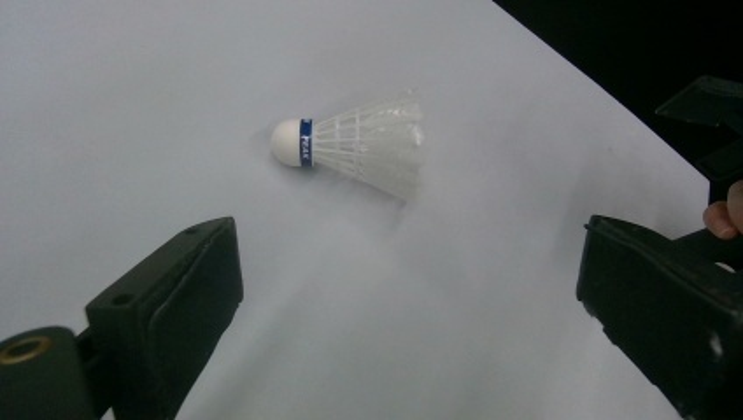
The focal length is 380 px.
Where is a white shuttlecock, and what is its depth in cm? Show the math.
Location: (365, 142)
Opposite edges: (272, 146), (421, 146)
Size in pixels = 421 - 272 = 149 px
Actual size ~ 7.8 cm
Depth = focal length * actual size / size in pixels = 380 * 7.8 / 149 = 19.9 cm
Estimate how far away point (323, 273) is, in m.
0.19
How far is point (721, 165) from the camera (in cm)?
22.7
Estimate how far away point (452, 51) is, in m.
0.33
